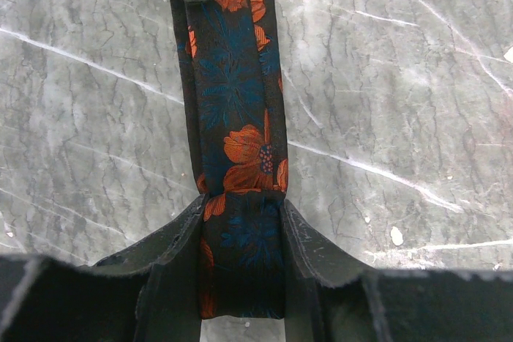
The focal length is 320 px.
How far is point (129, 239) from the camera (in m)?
0.158
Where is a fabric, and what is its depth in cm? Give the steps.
Pixel: (225, 26)
Endpoints: (192, 158), (286, 149)
Size in pixels = sqrt((286 - 192)**2 + (158 - 149)**2) = 94 px
True size ~ 4.6 cm
Depth = focal length * true size / size in pixels = 320 * 4.6 / 94 = 15.7 cm
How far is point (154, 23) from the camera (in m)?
0.169
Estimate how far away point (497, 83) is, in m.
0.153
